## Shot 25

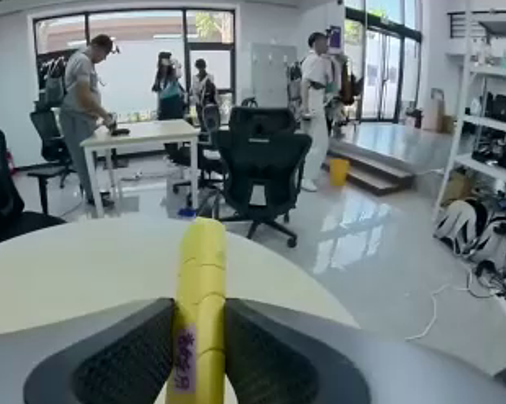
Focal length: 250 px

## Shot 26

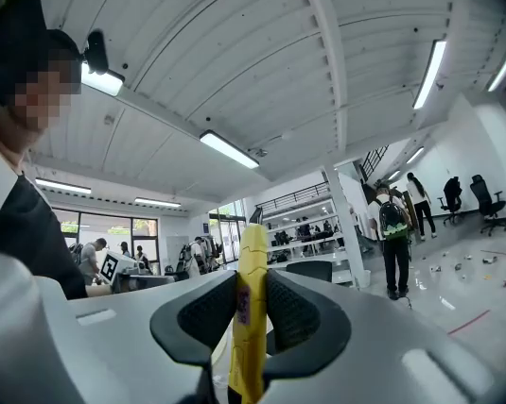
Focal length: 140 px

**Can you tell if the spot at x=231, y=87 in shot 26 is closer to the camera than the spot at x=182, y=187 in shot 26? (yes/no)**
yes

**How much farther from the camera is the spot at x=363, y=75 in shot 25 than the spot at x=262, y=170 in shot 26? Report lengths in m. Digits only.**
1.84

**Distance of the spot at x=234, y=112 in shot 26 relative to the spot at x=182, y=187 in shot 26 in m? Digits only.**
2.47

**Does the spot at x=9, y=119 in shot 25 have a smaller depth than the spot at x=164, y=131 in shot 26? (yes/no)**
no

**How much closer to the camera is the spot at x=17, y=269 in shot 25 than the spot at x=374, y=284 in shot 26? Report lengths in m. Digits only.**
1.48

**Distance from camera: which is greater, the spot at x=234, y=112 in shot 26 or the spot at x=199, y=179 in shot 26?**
spot at x=199, y=179 in shot 26

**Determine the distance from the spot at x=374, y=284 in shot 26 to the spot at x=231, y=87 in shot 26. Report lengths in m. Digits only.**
3.74

